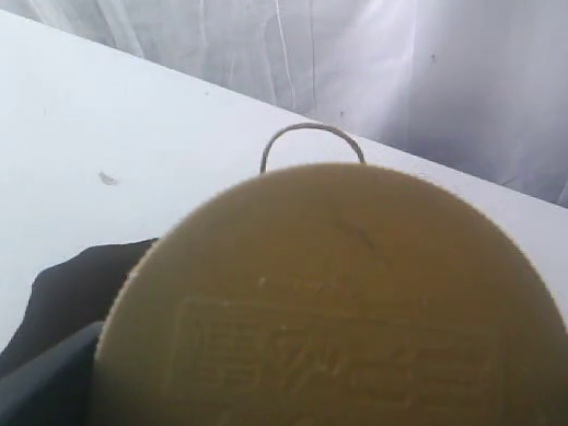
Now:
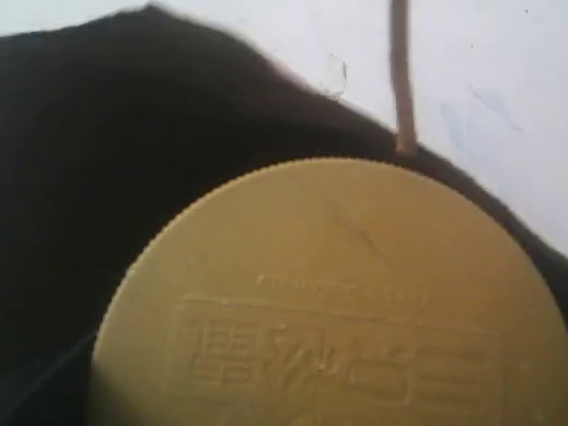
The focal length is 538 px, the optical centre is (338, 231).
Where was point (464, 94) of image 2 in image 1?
hidden
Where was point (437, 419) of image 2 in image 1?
moved
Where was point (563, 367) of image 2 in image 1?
moved
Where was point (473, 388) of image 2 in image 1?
moved
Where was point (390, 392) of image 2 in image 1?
moved
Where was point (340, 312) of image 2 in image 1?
moved
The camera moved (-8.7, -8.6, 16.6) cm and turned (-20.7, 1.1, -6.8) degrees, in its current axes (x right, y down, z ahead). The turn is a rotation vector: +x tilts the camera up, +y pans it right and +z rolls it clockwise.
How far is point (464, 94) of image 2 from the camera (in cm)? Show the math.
Match in image 1: hidden, so can't triangulate
Depth ≈ 44.6 cm
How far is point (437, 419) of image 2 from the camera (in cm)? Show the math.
Match in image 1: it moved, so can't triangulate
Depth ≈ 7.5 cm
